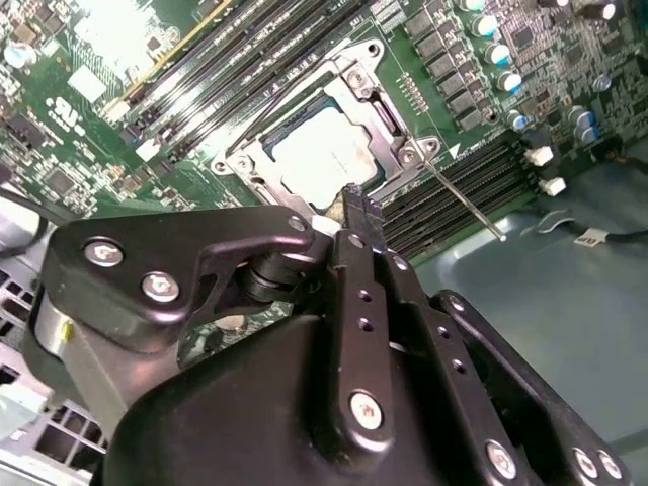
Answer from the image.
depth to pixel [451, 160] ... 21.0 cm.
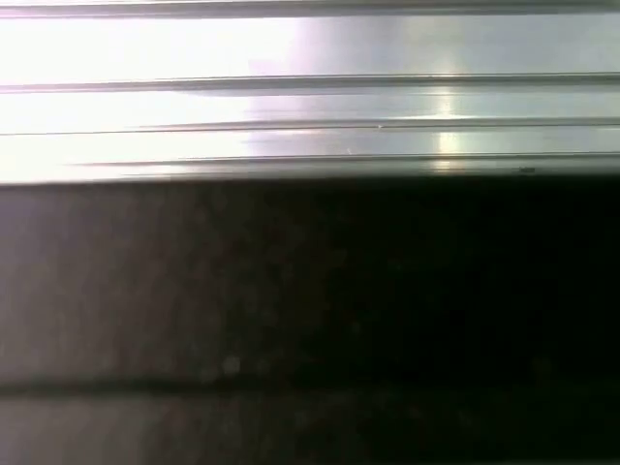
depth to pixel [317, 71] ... 18.9 cm.
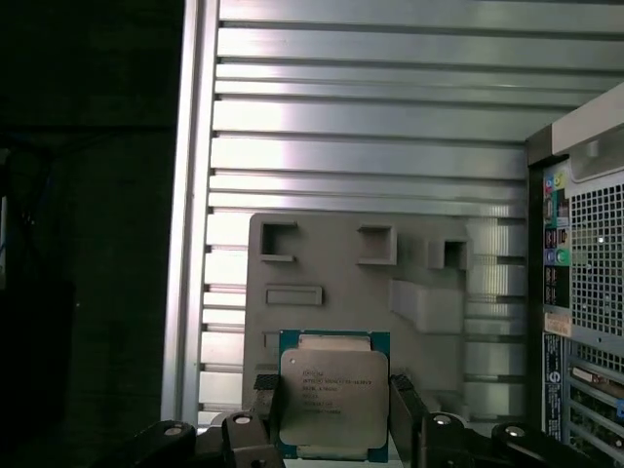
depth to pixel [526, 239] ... 39.1 cm.
